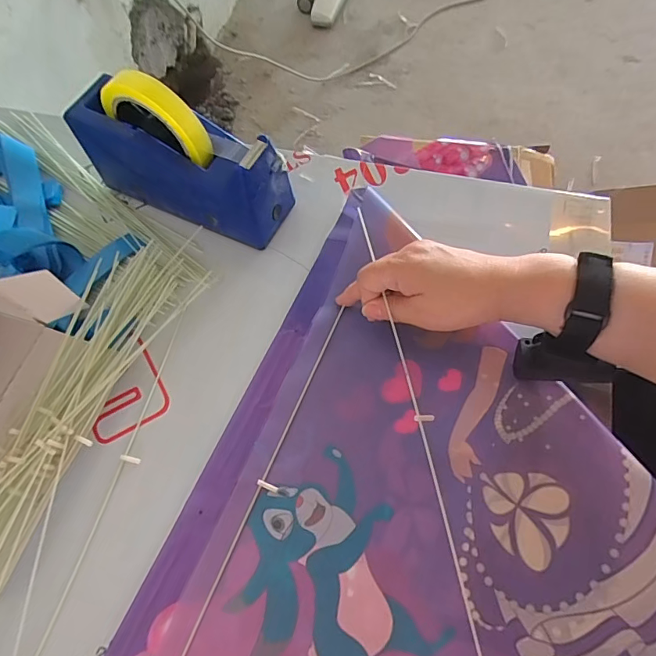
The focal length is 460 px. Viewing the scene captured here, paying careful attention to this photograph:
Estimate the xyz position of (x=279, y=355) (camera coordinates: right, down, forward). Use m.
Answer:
(-0.044, 0.025, 0.415)

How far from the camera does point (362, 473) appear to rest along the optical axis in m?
0.368

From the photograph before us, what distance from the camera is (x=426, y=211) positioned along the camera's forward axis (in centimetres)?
47.9

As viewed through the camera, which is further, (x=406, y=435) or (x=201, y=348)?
(x=201, y=348)

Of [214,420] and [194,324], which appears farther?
[194,324]

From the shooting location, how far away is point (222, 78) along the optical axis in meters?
1.226

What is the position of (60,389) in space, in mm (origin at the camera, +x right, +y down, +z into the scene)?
(-223, 52, 383)

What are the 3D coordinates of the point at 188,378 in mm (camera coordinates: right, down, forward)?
(-125, 46, 414)

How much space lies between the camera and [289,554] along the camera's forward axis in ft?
1.135

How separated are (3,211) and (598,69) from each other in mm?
1322

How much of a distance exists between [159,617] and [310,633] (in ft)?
0.365

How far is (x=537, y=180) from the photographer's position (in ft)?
2.993

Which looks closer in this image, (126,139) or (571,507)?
(571,507)

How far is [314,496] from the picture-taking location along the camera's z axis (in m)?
0.362

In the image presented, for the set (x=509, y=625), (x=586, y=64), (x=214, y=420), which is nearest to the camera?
(x=509, y=625)

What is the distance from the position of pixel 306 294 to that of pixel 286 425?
12.7 cm

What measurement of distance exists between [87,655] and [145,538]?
8.1 centimetres

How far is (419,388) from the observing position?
395 mm

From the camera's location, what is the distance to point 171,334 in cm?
43.1

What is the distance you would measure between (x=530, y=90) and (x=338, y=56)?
0.504m

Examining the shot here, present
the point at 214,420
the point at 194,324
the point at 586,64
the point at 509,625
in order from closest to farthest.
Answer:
the point at 509,625
the point at 214,420
the point at 194,324
the point at 586,64

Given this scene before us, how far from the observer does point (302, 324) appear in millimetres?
427

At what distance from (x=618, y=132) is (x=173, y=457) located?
117.5cm
